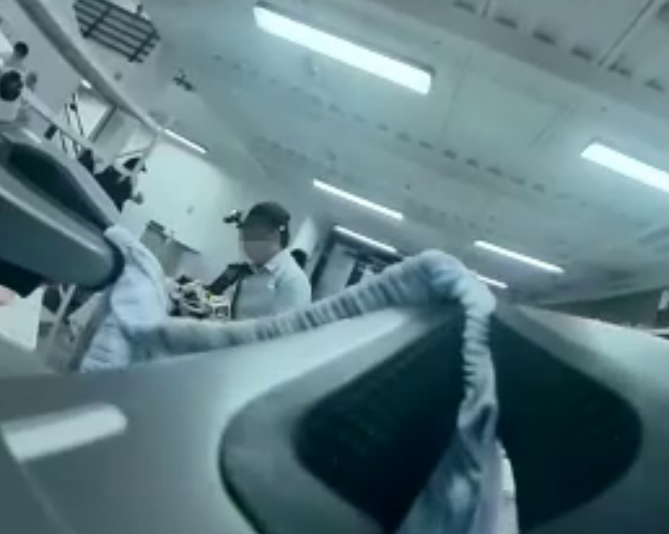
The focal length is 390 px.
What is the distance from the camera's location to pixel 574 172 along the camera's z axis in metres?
2.706

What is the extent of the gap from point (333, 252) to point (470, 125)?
3040 millimetres

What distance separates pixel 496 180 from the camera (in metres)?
3.357

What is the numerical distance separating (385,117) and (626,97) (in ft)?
7.079

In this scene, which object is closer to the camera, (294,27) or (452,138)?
(294,27)

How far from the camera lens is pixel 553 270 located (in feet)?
14.303

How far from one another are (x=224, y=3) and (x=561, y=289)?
190.69 inches

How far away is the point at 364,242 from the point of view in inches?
211.21

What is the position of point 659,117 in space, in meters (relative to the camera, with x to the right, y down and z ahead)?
(1.668, -0.672, 1.451)

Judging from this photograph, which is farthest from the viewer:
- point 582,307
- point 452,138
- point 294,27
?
point 582,307

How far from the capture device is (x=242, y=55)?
3.381m

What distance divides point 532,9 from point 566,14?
0.581ft

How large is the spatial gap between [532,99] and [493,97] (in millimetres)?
283

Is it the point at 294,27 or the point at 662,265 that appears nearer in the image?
the point at 294,27

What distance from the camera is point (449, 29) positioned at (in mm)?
1627

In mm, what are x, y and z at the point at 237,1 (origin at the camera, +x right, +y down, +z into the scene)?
(-827, -1764, 2457)

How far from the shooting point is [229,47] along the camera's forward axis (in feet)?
10.959

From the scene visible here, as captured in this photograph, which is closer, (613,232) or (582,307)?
(613,232)

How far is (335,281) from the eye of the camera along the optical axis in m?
5.458

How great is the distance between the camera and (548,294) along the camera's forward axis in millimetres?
4786

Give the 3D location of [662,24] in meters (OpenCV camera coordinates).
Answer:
(1.432, -1.009, 1.076)

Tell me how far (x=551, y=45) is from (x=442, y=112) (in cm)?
124.4

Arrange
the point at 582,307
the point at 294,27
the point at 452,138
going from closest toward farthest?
the point at 294,27 → the point at 452,138 → the point at 582,307
